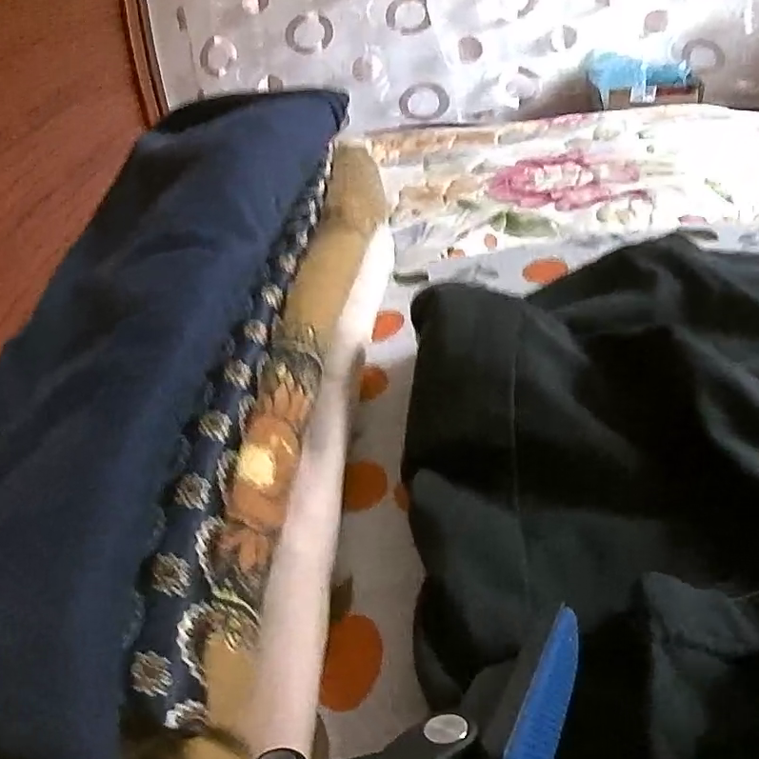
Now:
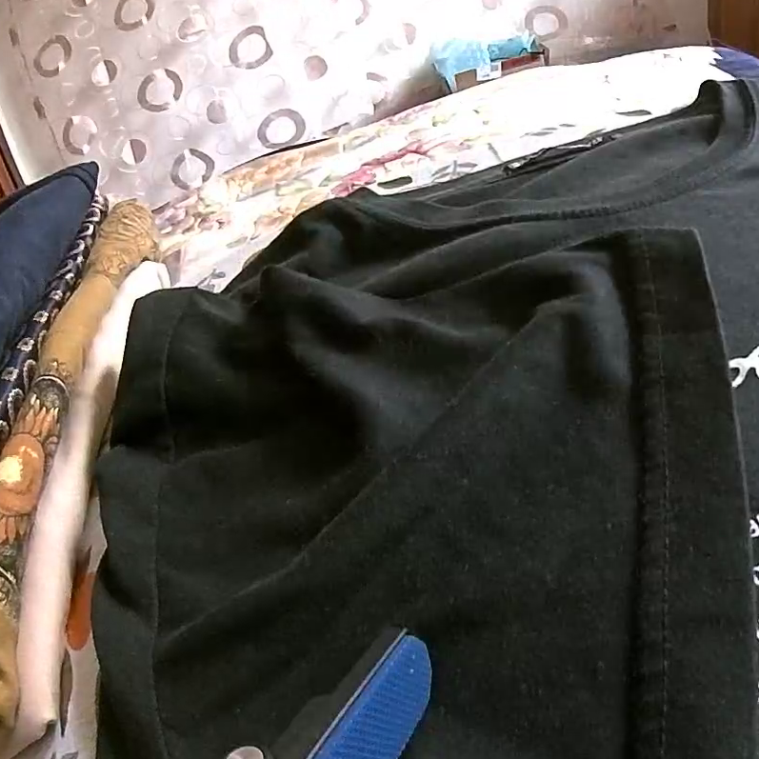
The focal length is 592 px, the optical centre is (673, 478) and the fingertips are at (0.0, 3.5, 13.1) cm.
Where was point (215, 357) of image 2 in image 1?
[575, 398]
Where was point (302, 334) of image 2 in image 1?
[714, 416]
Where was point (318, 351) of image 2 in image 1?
[736, 444]
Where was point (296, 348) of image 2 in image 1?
[712, 432]
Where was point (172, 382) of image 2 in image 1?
[523, 414]
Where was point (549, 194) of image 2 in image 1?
out of view
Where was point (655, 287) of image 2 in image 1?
out of view
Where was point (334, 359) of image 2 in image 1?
[755, 457]
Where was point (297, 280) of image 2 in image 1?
[697, 348]
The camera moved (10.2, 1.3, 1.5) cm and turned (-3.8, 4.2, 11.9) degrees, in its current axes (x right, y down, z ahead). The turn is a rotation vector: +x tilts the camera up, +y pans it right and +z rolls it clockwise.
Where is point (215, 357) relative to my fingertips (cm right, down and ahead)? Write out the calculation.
Same point in image 1: (575, 398)
Lens distortion: too large to triangulate
Estimated depth ≈ 14.6 cm
Right of the camera ≈ -14.9 cm
Down from the camera ≈ -3.9 cm
Offset = (right, down, depth) − fingertips = (-14.9, -3.9, 14.6) − (0.0, 3.5, 13.1) = (-14.9, -7.4, 1.5) cm
Between the fingers? no
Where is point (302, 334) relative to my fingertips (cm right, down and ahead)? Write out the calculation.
Same point in image 1: (714, 416)
Lens distortion: too large to triangulate
Estimated depth ≈ 14.6 cm
Right of the camera ≈ -11.0 cm
Down from the camera ≈ -4.2 cm
Offset = (right, down, depth) − fingertips = (-11.0, -4.2, 14.6) − (0.0, 3.5, 13.1) = (-11.0, -7.7, 1.5) cm
Between the fingers? no
